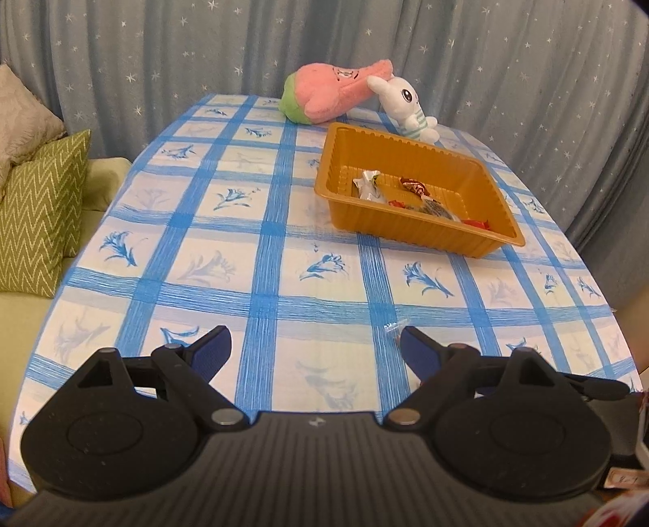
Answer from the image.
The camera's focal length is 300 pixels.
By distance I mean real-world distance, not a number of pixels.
Q1. I want to know how far pixel (290, 47) is from pixel (500, 54).
A1. About 0.650 meters apart.

Q2. I want to know how far pixel (451, 185) is from pixel (543, 111).
A2. About 0.816 meters apart.

Q3. I want to know how far pixel (561, 133) is from pixel (387, 101).
A3. About 0.901 meters apart.

Q4. what is distance of pixel (543, 111) to the camera
A4. 0.800 meters from the camera.

